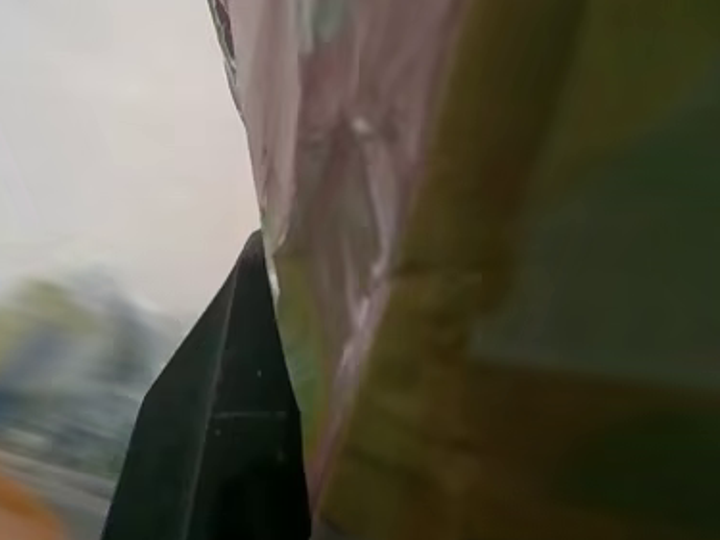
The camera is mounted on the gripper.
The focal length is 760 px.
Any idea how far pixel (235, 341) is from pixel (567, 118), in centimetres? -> 3.7 centimetres
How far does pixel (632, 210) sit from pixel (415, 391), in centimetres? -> 2.2 centimetres
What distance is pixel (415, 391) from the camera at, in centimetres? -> 6.3 centimetres
